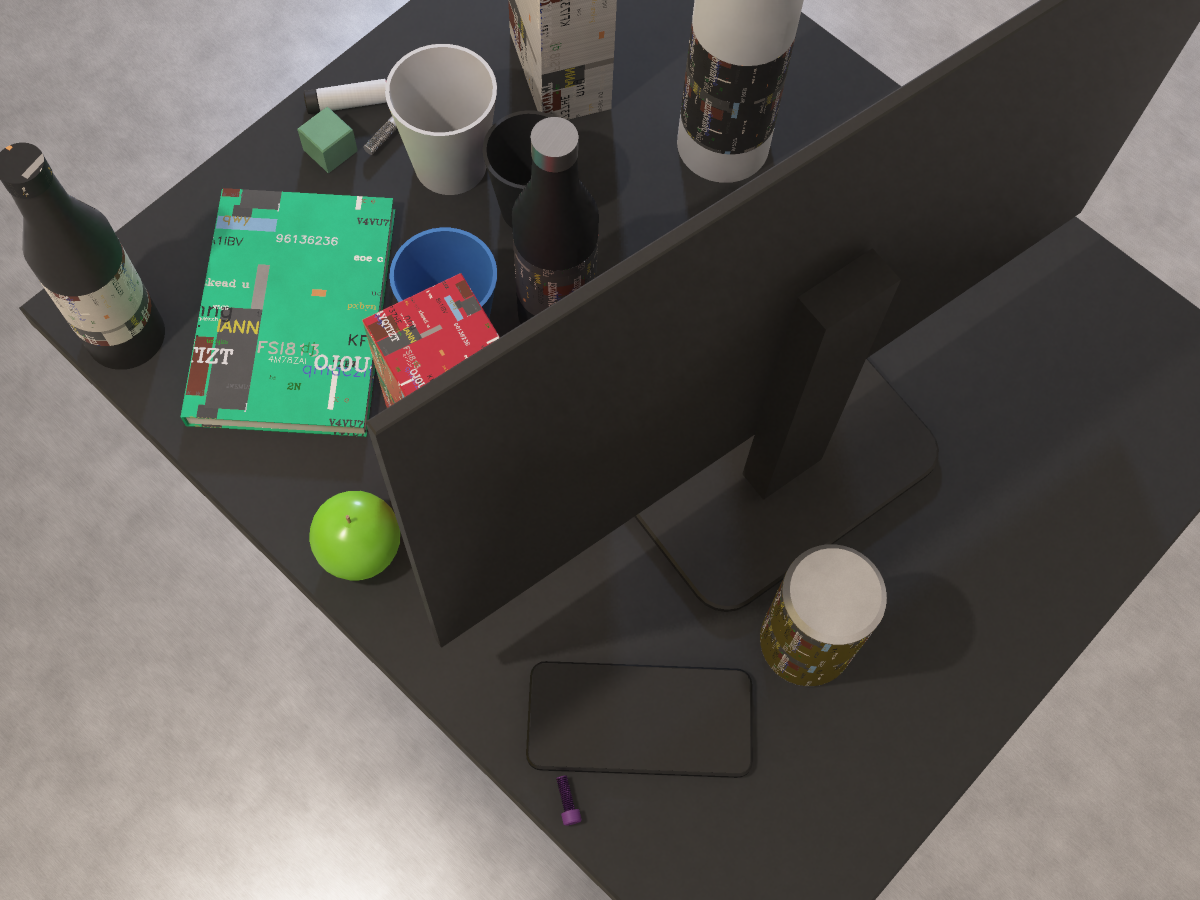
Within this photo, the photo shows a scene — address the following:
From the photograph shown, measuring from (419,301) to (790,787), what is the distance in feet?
1.35

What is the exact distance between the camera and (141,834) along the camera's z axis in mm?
1810

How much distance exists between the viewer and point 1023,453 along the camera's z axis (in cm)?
107.4

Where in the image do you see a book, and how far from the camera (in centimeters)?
(289, 313), 108.5 centimeters

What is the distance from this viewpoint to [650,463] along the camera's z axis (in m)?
0.89

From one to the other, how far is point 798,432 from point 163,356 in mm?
488

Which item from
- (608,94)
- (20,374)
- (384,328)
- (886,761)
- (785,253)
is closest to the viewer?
(785,253)

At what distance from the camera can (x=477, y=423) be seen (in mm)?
662

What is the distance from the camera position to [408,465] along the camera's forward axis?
65.1cm

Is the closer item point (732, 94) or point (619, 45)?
point (732, 94)

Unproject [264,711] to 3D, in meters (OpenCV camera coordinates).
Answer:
(-0.439, 0.342, 1.873)

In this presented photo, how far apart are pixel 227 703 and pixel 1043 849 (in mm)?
1072

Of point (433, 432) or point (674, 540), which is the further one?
point (674, 540)

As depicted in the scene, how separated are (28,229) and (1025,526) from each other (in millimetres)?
723

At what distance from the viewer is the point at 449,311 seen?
89.7cm

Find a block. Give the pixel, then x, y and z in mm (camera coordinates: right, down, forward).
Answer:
(327, 139), at (-215, -245, 1129)

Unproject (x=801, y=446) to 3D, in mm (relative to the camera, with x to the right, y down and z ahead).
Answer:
(139, -2, 983)

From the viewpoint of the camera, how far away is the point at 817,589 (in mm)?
902

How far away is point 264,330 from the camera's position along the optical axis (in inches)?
42.47
